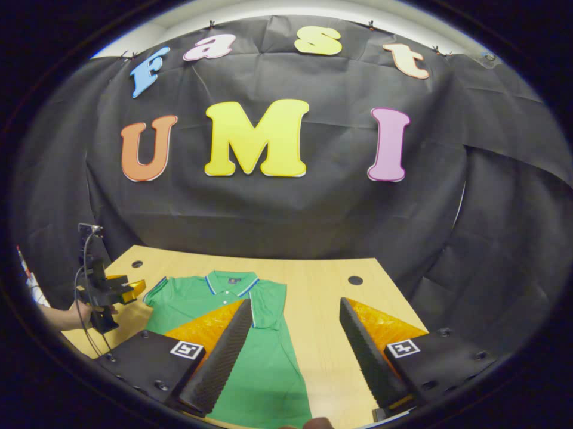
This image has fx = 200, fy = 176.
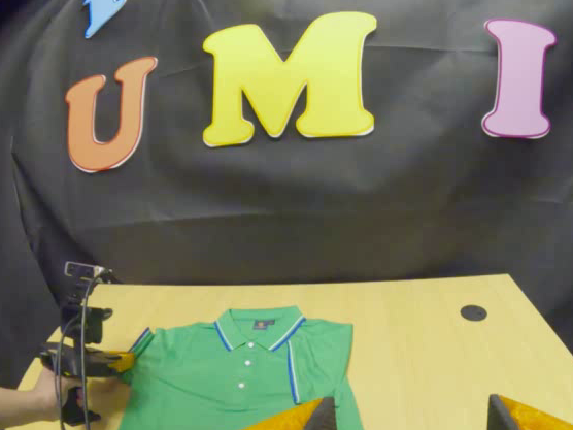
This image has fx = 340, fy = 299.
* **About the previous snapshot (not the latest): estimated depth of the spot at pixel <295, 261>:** 714 millimeters.
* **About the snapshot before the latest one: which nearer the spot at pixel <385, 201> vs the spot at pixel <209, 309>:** The spot at pixel <209, 309>.
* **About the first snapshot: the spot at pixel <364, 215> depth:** 657 millimeters.
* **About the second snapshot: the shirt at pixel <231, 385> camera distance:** 462 millimeters.
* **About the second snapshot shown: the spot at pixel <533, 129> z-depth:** 506 millimeters.
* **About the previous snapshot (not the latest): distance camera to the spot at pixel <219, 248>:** 723 millimeters.
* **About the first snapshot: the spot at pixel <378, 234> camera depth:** 684 millimeters.
